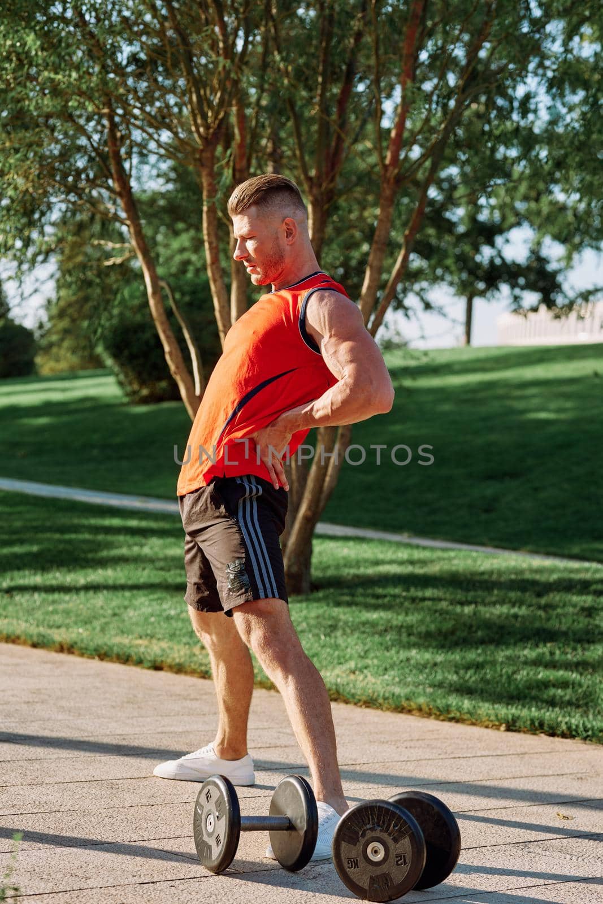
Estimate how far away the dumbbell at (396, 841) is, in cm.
259.8
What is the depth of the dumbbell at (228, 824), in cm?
275.0
